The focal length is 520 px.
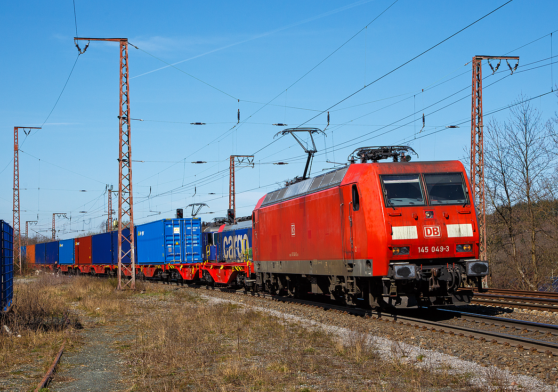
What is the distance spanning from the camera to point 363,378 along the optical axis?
7431 millimetres

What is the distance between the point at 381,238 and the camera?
11.8m

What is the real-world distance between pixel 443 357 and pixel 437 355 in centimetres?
16

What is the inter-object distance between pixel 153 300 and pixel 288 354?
13.1 meters

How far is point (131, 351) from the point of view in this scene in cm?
1009

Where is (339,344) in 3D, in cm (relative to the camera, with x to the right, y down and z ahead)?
(110, 270, 952)

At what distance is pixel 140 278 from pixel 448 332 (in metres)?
27.8

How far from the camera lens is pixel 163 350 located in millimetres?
9426

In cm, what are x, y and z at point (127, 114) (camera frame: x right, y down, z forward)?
(-673, -360, 2324)

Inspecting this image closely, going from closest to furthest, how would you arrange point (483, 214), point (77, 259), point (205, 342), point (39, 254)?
point (205, 342) < point (483, 214) < point (77, 259) < point (39, 254)

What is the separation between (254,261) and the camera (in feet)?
71.4

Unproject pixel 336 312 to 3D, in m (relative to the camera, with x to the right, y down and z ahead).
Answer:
(1.65, 3.30, 14.91)

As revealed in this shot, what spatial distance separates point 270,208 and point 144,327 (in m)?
7.38

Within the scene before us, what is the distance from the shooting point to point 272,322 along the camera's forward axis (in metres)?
13.2

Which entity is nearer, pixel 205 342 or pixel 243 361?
pixel 243 361

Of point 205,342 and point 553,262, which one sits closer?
point 205,342

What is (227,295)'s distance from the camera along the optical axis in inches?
911

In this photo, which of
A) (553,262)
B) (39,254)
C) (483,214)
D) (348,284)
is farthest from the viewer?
(39,254)

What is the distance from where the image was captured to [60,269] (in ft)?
164

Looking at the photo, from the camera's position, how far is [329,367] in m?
8.22

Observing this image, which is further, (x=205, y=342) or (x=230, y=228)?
(x=230, y=228)

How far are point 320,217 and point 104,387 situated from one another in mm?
8536

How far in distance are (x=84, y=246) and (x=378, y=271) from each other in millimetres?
37281
